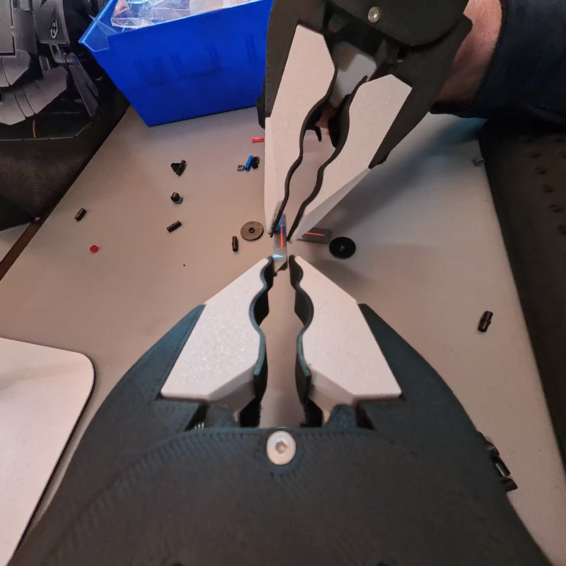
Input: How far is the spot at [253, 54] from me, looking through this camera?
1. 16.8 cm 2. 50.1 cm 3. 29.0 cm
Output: 3. 29.0 cm
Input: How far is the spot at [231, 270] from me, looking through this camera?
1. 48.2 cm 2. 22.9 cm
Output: 2. 22.9 cm
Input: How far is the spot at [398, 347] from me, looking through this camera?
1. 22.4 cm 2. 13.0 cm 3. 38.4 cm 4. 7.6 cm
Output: 4. 7.6 cm
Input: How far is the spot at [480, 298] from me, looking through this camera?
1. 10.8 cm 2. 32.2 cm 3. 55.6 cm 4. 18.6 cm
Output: 4. 18.6 cm
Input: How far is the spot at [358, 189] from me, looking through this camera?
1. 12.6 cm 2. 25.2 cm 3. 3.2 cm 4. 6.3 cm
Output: 2. 25.2 cm
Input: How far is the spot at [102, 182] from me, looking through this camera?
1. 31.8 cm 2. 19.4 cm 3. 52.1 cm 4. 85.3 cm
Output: 1. 31.8 cm
